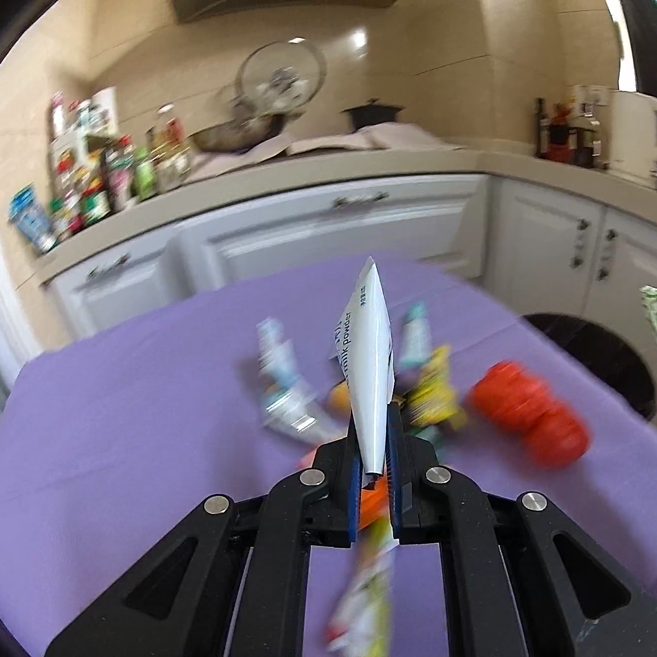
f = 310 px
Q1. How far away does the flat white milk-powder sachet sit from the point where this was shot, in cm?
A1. About 11.4 cm

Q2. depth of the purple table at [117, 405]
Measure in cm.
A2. About 24.8 cm

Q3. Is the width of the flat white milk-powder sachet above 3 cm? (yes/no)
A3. No

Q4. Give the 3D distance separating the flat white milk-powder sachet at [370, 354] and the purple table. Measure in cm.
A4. About 31.6 cm

